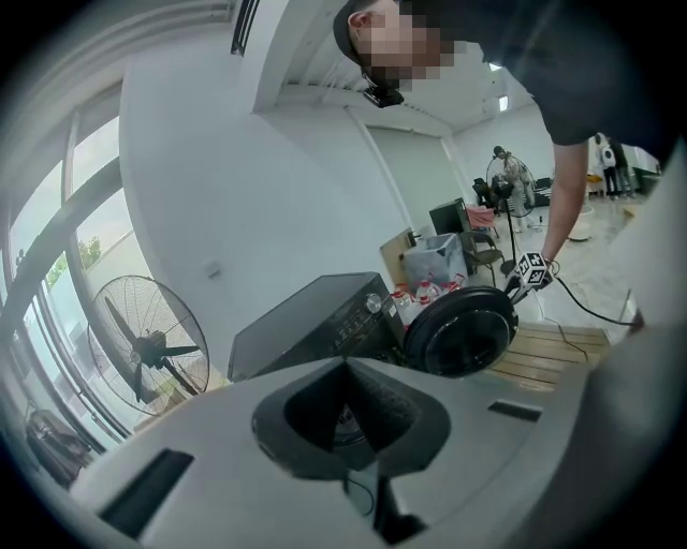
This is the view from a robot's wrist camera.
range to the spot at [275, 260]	1.1 m
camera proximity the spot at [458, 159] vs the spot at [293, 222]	the spot at [293, 222]
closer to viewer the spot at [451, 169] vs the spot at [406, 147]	the spot at [406, 147]
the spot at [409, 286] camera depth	1.9 m
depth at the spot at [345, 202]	1.4 m
